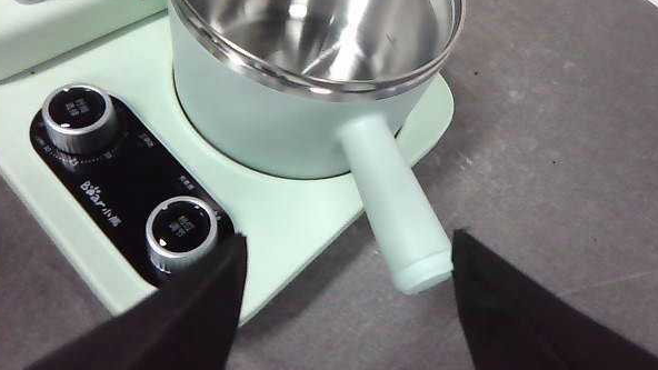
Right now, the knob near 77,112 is 19.7 cm from the gripper tips.
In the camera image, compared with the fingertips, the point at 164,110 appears higher.
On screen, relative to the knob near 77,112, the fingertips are lower.
